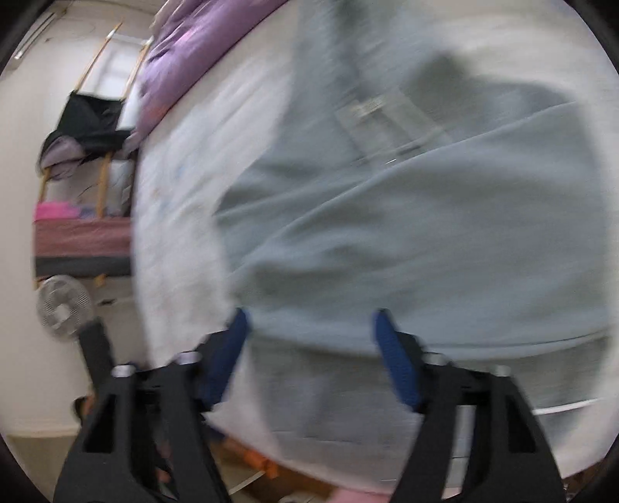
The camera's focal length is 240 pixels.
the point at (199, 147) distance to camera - 440 mm.
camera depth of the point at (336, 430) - 244 mm.
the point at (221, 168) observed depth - 383 mm.
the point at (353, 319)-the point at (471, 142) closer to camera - The point at (471, 142).
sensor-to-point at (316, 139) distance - 258 mm.
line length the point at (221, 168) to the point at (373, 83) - 289 mm.
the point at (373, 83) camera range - 203 mm.
